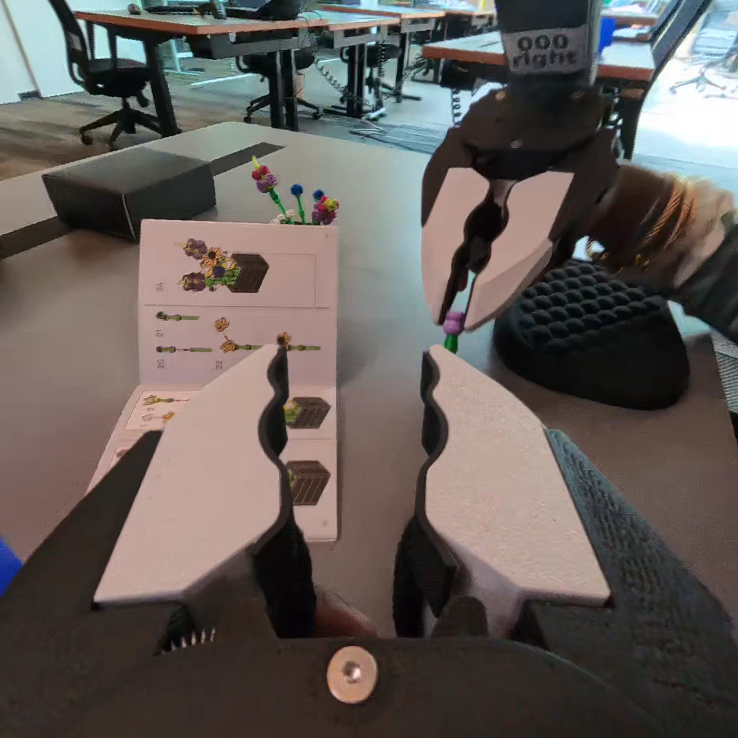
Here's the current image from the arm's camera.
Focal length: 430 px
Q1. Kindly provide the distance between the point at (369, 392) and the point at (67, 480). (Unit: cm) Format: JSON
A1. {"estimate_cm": 16.7}

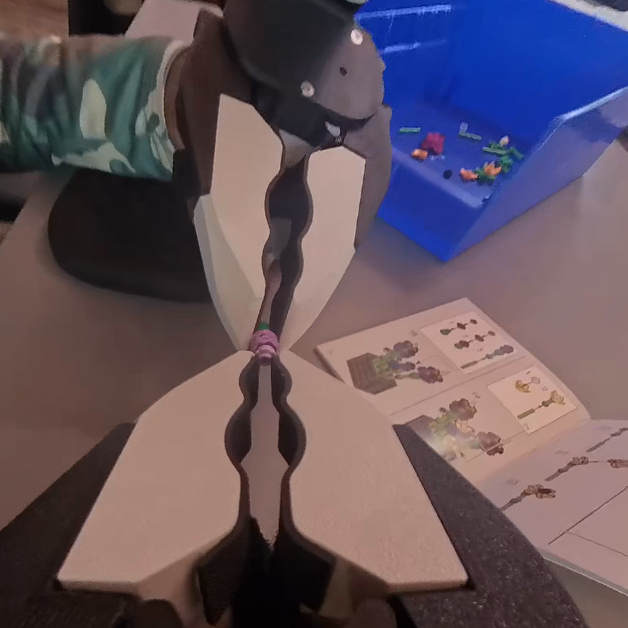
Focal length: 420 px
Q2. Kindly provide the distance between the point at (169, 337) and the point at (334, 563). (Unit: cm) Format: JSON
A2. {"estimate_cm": 17.5}

